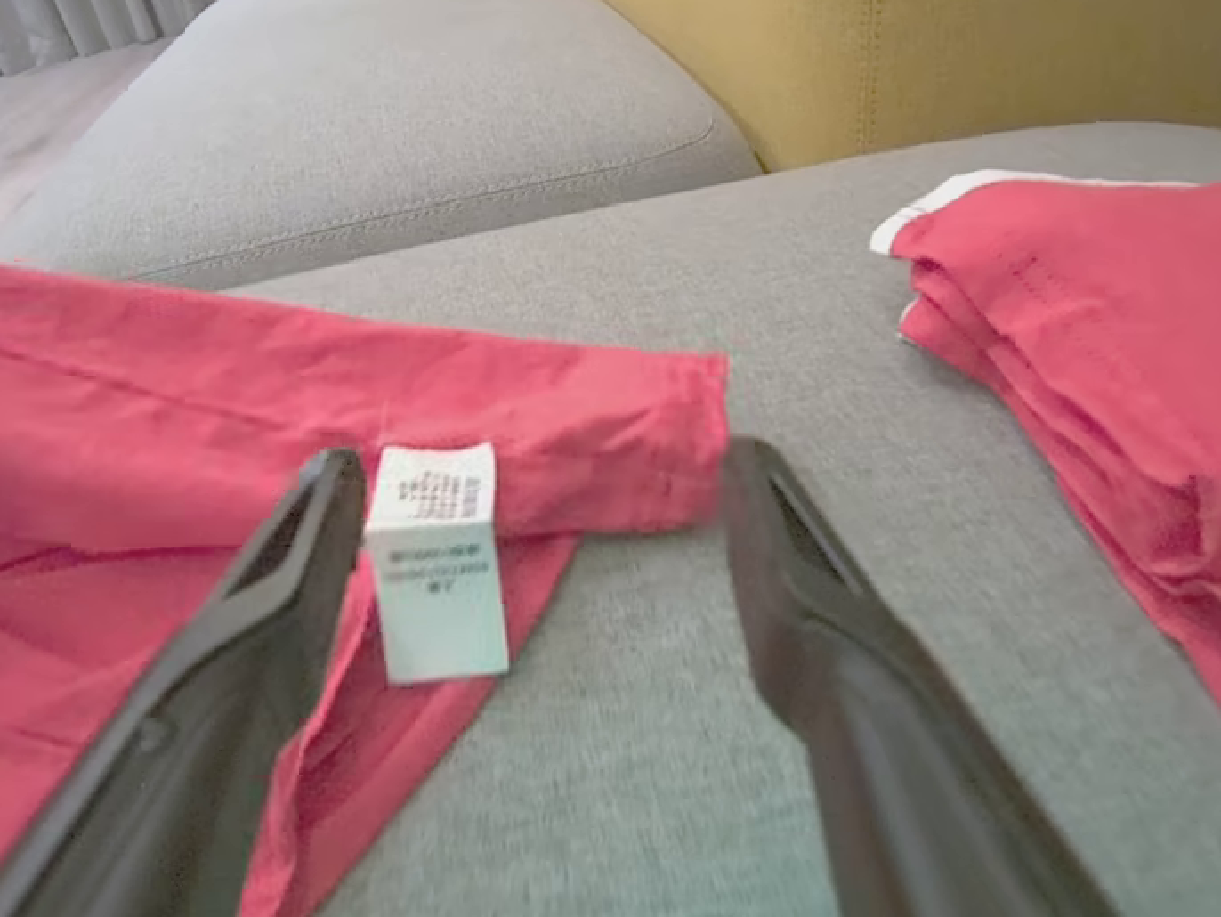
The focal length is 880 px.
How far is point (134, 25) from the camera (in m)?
3.28
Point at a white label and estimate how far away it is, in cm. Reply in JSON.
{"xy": [436, 556], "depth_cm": 17.3}
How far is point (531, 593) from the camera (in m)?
0.19
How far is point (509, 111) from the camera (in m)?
0.59
